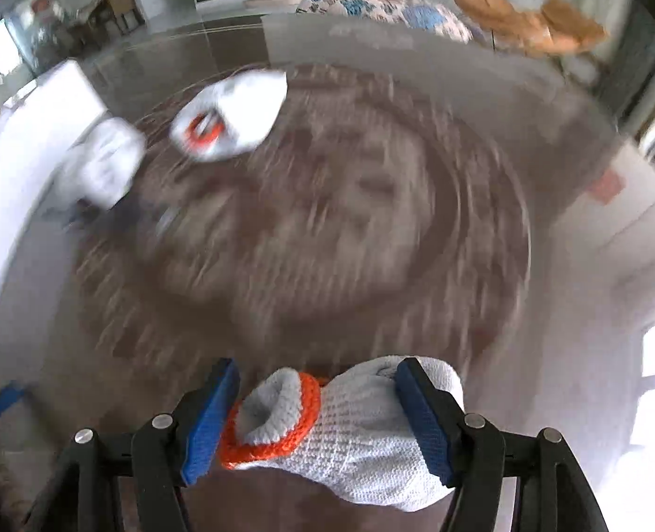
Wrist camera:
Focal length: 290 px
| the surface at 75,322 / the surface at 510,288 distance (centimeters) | 29 |
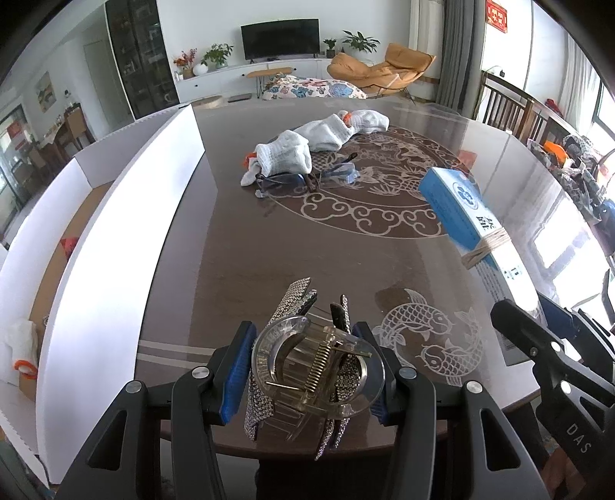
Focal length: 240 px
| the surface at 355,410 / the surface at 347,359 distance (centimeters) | 2 |
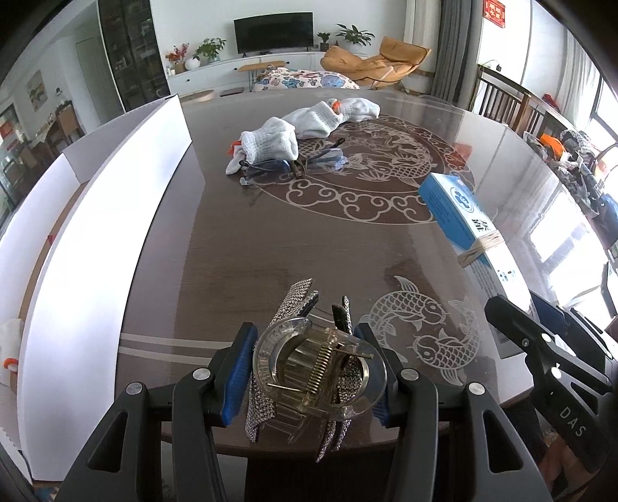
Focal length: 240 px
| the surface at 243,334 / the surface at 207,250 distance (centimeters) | 15 |
